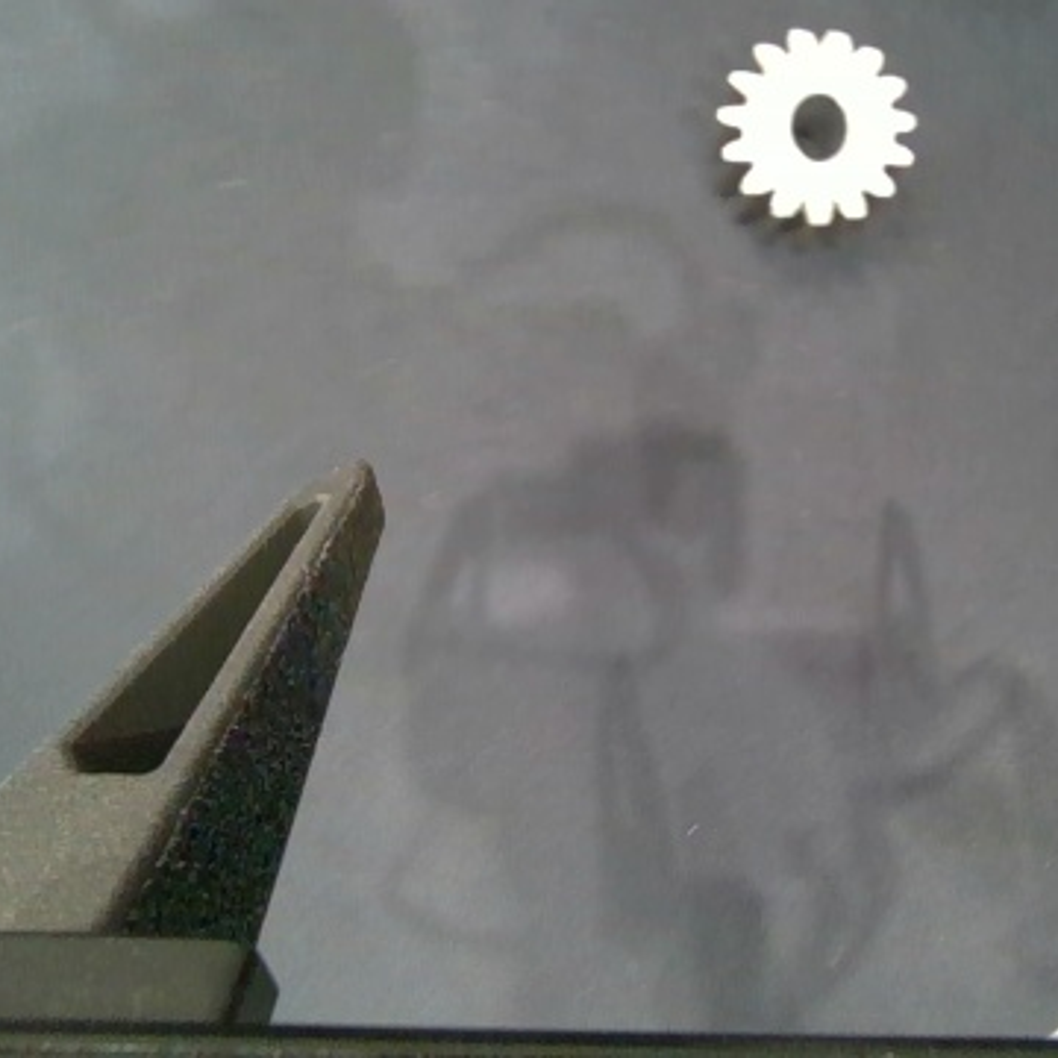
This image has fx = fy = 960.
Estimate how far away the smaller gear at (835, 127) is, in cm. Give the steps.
Real size ≈ 4.1 cm
Edges: (733, 127), (912, 127)
Size in the image = 912 - 733 = 179 px
Depth = focal length × real size / size in the image = 960 × 4.1 / 179 = 22.0 cm
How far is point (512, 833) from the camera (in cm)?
24.3
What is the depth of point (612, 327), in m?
0.234
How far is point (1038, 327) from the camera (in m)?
0.244
